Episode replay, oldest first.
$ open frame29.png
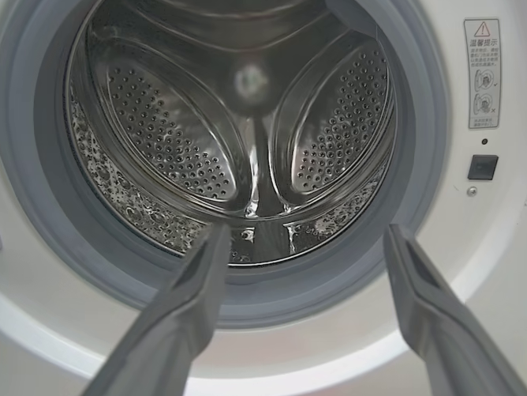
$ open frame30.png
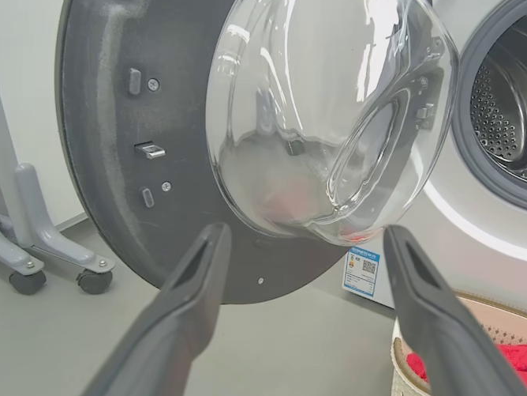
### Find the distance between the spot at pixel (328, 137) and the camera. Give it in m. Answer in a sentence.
The camera sees the spot at pixel (328, 137) at a depth of 0.312 metres.

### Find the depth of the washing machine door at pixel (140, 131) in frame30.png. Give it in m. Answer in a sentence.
The range from the camera to the washing machine door at pixel (140, 131) in frame30.png is 0.270 metres.

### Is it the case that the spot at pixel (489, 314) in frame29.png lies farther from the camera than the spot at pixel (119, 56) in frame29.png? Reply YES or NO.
NO.

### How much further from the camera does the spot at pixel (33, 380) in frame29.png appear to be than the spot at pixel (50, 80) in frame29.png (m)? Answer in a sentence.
From the viewpoint, the spot at pixel (33, 380) in frame29.png is farther than the spot at pixel (50, 80) in frame29.png by approximately 0.071 metres.

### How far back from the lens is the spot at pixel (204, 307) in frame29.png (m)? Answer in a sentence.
The estimated depth of the spot at pixel (204, 307) in frame29.png from the camera is 0.085 metres.

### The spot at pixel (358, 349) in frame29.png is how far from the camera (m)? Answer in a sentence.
The spot at pixel (358, 349) in frame29.png lies at roughly 0.378 metres from the camera.

